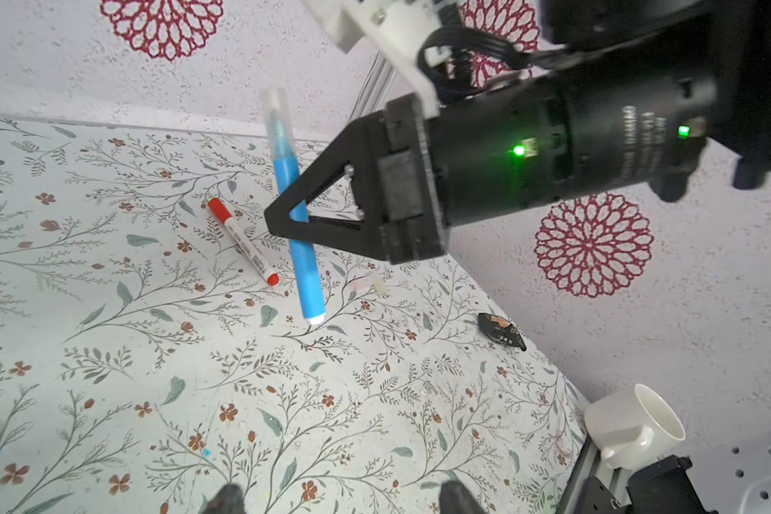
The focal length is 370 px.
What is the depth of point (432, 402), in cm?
46.0
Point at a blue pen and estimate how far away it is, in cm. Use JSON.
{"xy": [301, 266], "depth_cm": 23.3}
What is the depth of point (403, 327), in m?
0.529
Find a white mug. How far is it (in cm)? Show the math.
Pixel: (634, 425)
Edge pixels: (597, 446), (670, 407)
Size in the image = sqrt((670 - 597)^2 + (446 - 407)^2) = 83 px
Real size: about 11.4 cm
Distance from the camera = focal length * real size / size in the image = 370 * 11.4 / 83 = 50.8 cm
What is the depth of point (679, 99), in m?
0.142
